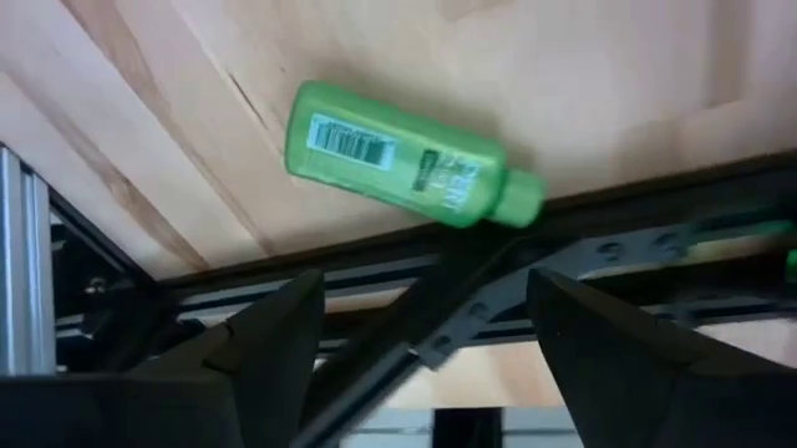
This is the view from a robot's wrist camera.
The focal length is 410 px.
measured depth of the green tube @ 405,156:
6 in
sideways and up-down fingertip shift to the green tube @ 405,156:
Left 0 in; up 1 in
